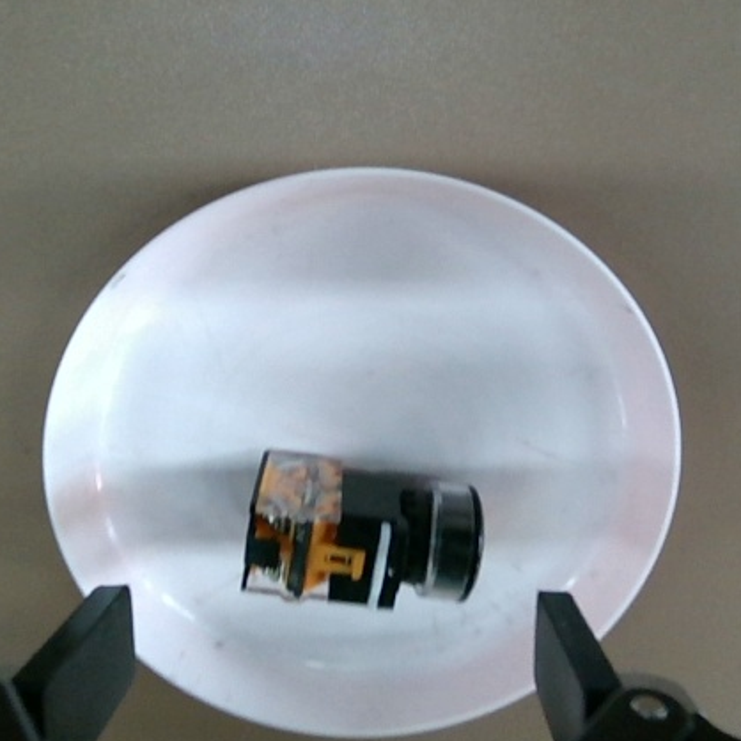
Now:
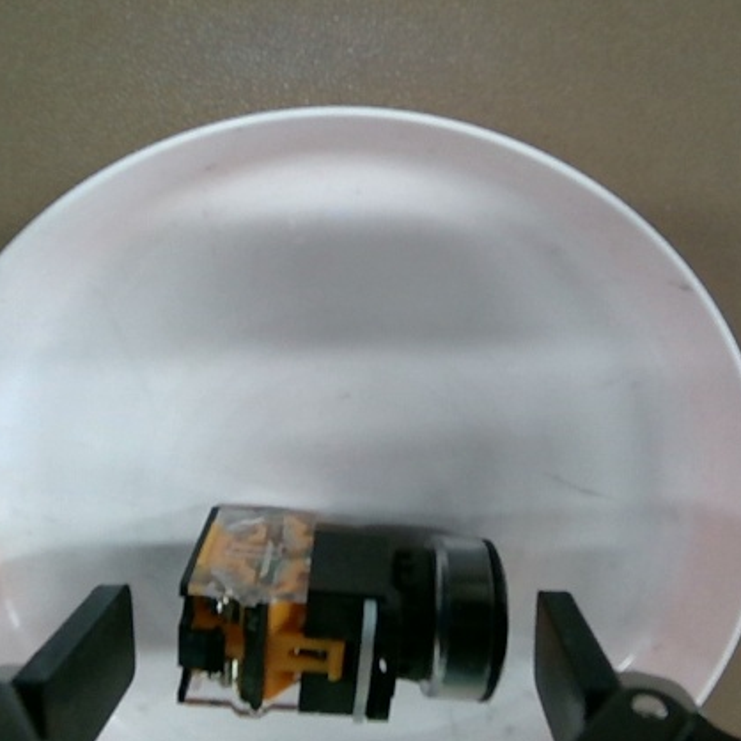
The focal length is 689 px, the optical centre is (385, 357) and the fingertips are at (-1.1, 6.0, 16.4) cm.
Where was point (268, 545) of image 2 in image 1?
[308, 481]
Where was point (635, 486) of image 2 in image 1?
[585, 450]
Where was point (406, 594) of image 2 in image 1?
[411, 521]
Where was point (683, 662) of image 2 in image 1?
[613, 584]
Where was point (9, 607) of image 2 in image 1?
[108, 522]
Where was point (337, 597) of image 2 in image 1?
[361, 520]
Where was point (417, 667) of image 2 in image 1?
[415, 573]
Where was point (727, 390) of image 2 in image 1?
[655, 384]
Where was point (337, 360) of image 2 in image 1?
[366, 346]
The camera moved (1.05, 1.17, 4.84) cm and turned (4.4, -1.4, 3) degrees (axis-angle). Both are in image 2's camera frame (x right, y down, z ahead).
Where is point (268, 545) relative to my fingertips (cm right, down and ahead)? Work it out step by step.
In image 1: (308, 481)
Lens distortion: small
Without the rotation = (308, 481) rotated by (-4.4, 1.4, -3) degrees = (332, 540)
Parallax in x = 332 - 268 = 64 px
Pixels from centre = 332 - 385 = -53 px
Depth = (focal length * move right - pixels from centre * move ahead) / parallax = (689 * 1.05 - (-53) * 4.84) / 64 = (723.45 - (-256.52)) / 64 = 979.97 / 64 = 15.3 cm
Right of the camera = (x - centre x) * depth / focal length = (268 - 385) * 15.3 / 689 = -2.6 cm
Down from the camera = (y - centre y) * depth / focal length = (545 - 357) * 15.3 / 689 = 4.2 cm
From the fingertips = (right, down, depth) - fingertips = (-2.6, 4.2, 15.3) - (-1.1, 6.0, 16.4) = (-1.5, -1.8, -1.1) cm
If I closed now, would that point be between the fingertips? no
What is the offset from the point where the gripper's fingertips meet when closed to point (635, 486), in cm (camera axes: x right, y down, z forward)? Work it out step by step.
In image 1: (585, 450)
Lens distortion: small
Without the rotation = (585, 450) rotated by (-4.4, 1.4, -3) degrees = (612, 494)
Parallax in x = 612 - 635 = -23 px
Pixels from centre = 612 - 385 = 227 px
Depth = (focal length * move right - pixels from centre * move ahead) / parallax = (689 * 1.05 - 227 * 4.84) / (-23) = (723.45 - 1098.68) / (-23) = -375.23 / (-23) = 16.3 cm
Right of the camera = (x - centre x) * depth / focal length = (635 - 385) * 16.3 / 689 = 5.9 cm
Down from the camera = (y - centre y) * depth / focal length = (486 - 357) * 16.3 / 689 = 3.1 cm
From the fingertips = (right, down, depth) - fingertips = (5.9, 3.1, 16.3) - (-1.1, 6.0, 16.4) = (7.0, -2.9, -0.1) cm
If I closed now, would that point be between the fingertips? no
